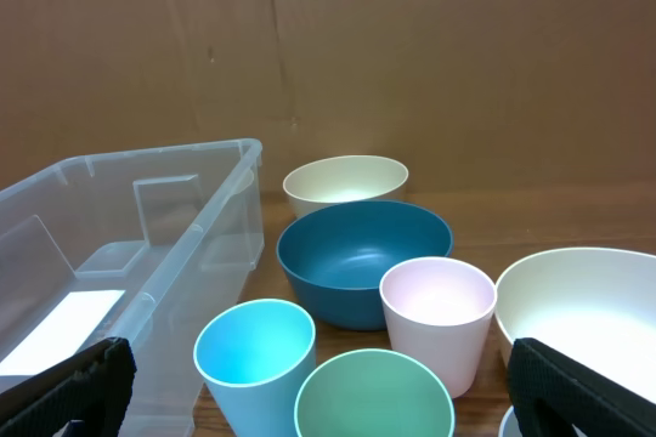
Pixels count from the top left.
**Question:** The blue bowl @ (340, 247) on the left side of the tool?
A) Yes B) No
**Answer:** B

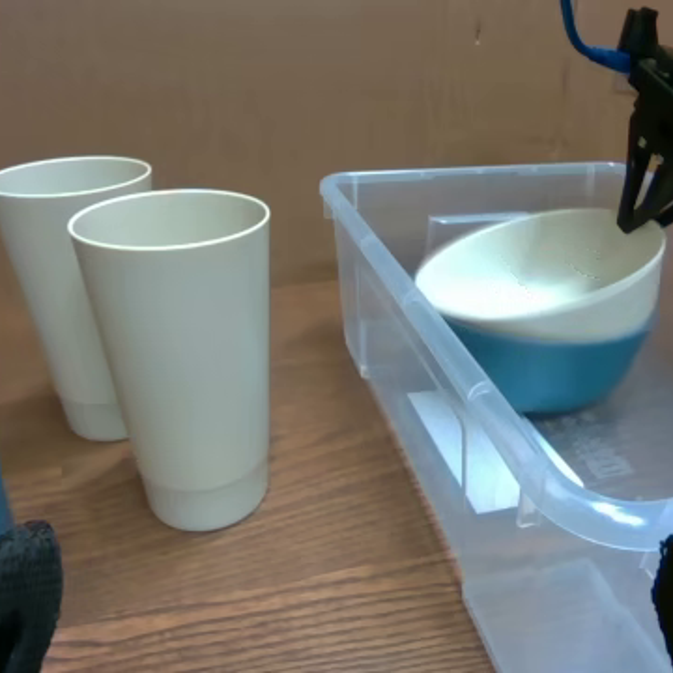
**Question:** The blue bowl @ (554, 376) on the left side of the tool?
A) Yes B) No
**Answer:** B

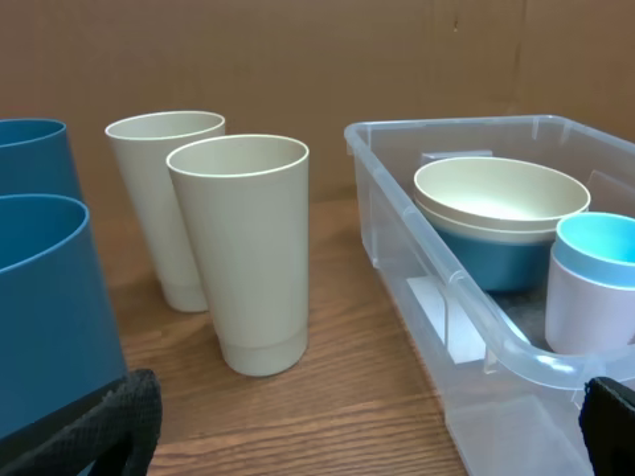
**Question:** The blue bowl @ (613, 262) on the left side of the tool?
A) Yes B) No
**Answer:** B

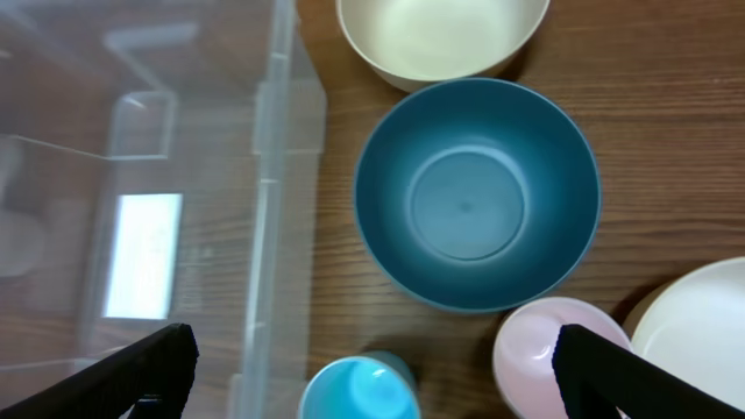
**Question:** The blue bowl @ (477, 180) on the left side of the tool?
A) Yes B) No
**Answer:** B

